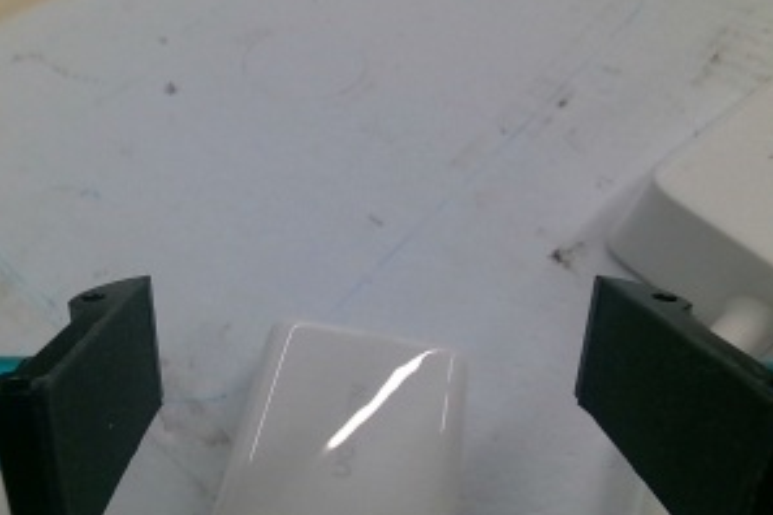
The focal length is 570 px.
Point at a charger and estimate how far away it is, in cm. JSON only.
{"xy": [337, 498], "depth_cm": 11.0}
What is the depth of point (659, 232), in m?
0.15
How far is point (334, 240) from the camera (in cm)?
17.8
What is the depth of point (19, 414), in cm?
6.8
